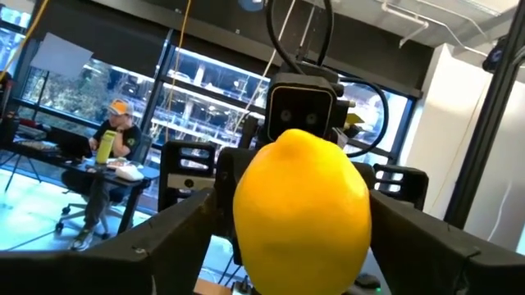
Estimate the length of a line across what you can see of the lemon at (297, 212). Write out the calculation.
True size ≈ 4.7 cm
Opposite edges: (234, 212), (369, 212)
Size in the image = 369 − 234 = 135 px
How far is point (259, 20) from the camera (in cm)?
294.9
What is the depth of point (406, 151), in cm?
298.1
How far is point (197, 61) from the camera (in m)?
3.015
